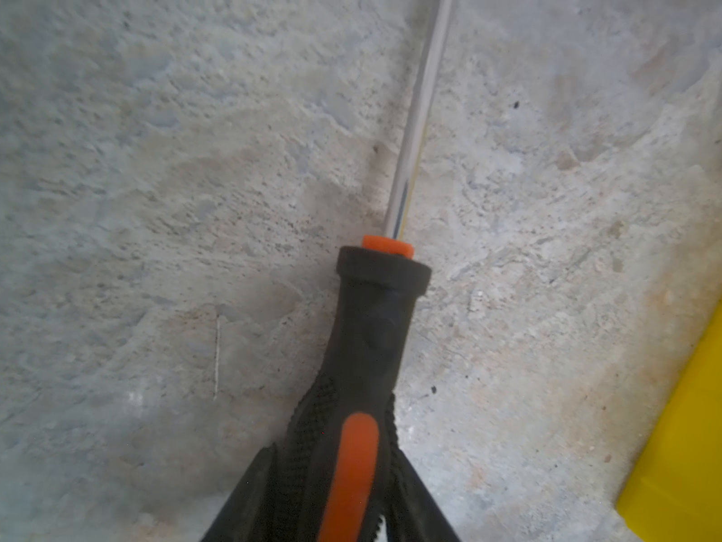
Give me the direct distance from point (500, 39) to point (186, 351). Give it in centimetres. 12.6 cm
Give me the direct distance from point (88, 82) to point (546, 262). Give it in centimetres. 14.4 cm
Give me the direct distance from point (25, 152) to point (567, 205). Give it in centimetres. 15.9 cm
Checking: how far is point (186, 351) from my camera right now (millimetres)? 80 mm
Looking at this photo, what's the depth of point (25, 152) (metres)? 0.063 m
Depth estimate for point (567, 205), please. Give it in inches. 4.5 in
